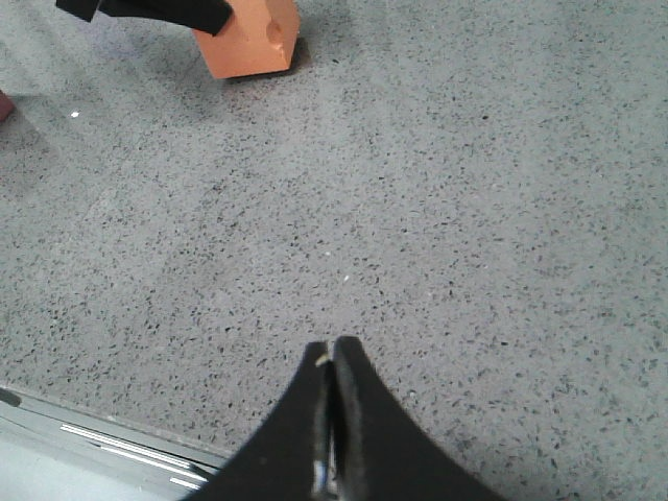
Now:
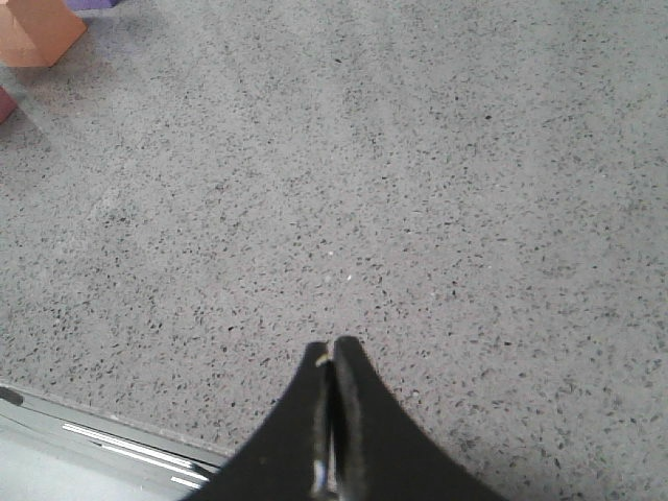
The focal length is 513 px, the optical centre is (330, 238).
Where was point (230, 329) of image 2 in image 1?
[227, 329]
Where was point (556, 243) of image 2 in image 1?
[553, 243]
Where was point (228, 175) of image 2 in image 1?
[225, 176]
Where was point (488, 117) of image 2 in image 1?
[485, 117]
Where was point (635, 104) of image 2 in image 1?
[631, 104]
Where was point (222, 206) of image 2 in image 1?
[220, 206]
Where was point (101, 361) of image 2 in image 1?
[98, 362]
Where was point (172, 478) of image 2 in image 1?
[171, 479]
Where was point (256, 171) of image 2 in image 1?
[253, 172]
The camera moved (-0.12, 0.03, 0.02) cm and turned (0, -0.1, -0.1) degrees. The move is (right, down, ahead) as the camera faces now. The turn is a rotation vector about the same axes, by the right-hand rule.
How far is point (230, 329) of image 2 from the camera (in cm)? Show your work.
In image 1: (227, 329)
Lens distortion: small
With the camera's turn undone = (227, 329) rotated by (0, 0.1, 0.1) degrees = (228, 329)
Disparity in x = 228 − 230 = -2 px, too small to triangulate
Estimated depth ≈ 26.0 cm
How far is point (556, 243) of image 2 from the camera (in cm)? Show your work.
In image 1: (553, 243)
Lens distortion: small
With the camera's turn undone = (553, 243) rotated by (0, 0.1, 0.1) degrees = (554, 243)
Disparity in x = 554 − 556 = -2 px, too small to triangulate
Estimated depth ≈ 24.6 cm
